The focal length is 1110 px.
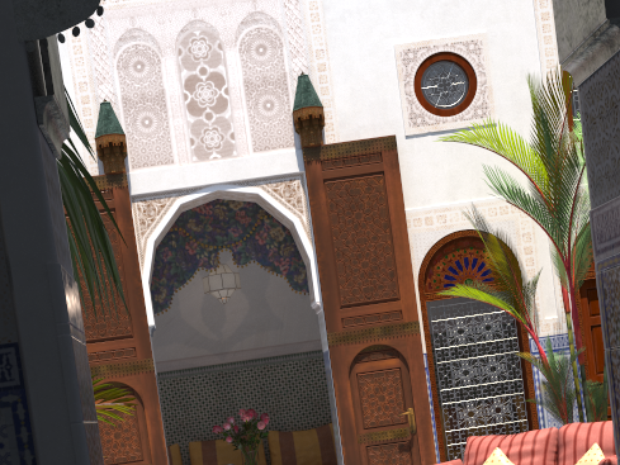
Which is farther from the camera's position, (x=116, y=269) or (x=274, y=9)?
(x=274, y=9)

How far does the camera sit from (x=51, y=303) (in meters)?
2.01

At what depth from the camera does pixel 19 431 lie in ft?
7.33

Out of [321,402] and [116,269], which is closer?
[116,269]

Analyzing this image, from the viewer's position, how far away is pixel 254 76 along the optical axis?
719 centimetres

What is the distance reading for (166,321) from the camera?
919 centimetres

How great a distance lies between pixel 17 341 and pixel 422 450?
4.91 metres

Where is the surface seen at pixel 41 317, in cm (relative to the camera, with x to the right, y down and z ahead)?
(-48, 15, 200)

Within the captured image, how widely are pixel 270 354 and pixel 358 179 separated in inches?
101

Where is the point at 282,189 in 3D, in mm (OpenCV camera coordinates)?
(-175, -253, 7095)

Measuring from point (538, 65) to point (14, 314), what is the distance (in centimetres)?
559

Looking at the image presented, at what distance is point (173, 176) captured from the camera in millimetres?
7028

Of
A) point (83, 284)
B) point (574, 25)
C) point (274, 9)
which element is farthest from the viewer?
point (274, 9)

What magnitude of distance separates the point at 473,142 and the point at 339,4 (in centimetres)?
135

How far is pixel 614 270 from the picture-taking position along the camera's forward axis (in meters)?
2.32

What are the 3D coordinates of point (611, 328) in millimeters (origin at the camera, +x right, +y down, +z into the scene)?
(618, 200, 2350)

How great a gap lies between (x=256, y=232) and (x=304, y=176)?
0.50 metres

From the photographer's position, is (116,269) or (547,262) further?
(547,262)

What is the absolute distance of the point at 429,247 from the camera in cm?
713

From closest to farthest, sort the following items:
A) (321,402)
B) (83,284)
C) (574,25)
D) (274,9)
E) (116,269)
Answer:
(574,25) → (116,269) → (83,284) → (274,9) → (321,402)

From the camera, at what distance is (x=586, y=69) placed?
7.84 ft

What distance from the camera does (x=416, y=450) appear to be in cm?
687

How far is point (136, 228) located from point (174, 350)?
7.87ft
